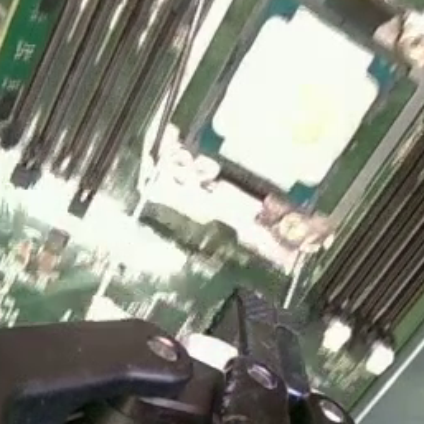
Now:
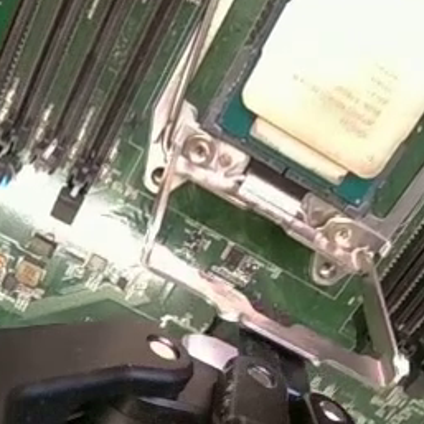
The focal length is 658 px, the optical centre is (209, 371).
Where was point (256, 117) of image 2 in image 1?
[223, 139]
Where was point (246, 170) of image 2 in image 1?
[217, 178]
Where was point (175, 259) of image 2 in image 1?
[163, 249]
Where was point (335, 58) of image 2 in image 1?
[283, 94]
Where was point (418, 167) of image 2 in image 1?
[353, 176]
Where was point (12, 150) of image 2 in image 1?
[37, 163]
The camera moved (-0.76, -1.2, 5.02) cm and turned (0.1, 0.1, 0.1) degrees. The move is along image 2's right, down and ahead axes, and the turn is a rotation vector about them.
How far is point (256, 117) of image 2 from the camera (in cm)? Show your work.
Same point in image 1: (223, 139)
Lens distortion: small
Without the rotation = (223, 139) rotated by (-0.1, -0.1, -0.1) degrees = (221, 140)
Shift in x = 221 − 256 = -35 px
Pixels from centre = 221 − 209 = 12 px
Depth = (focal length × move right − pixels from centre × move ahead) ÷ shift = (658 × (-0.76) − 12 × 5.02) ÷ (-35) = (-500.08 − 60.24) ÷ (-35) = -560.32 ÷ (-35) = 16.0 cm
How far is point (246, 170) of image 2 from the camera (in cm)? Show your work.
Same point in image 1: (217, 178)
Lens distortion: small
Without the rotation = (217, 178) rotated by (-0.1, -0.1, -0.1) degrees = (216, 179)
Shift in x = 216 − 246 = -30 px
Pixels from centre = 216 − 209 = 7 px
Depth = (focal length × move right − pixels from centre × move ahead) ÷ shift = (658 × (-0.76) − 7 × 5.02) ÷ (-30) = (-500.08 − 35.14) ÷ (-30) = -535.22 ÷ (-30) = 17.8 cm
